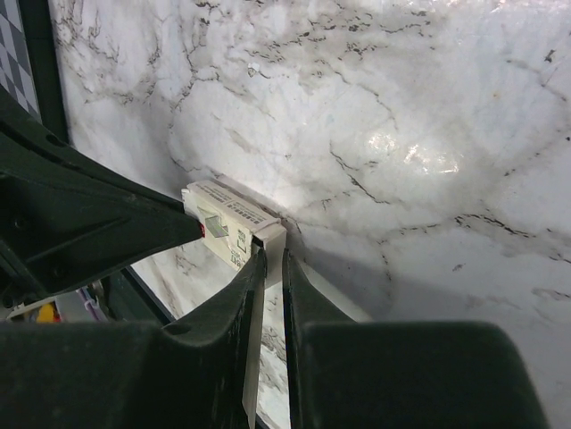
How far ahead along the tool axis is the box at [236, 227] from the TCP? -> About 0.015 meters.
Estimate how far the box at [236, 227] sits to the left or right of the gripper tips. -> Left: 0.016 meters.
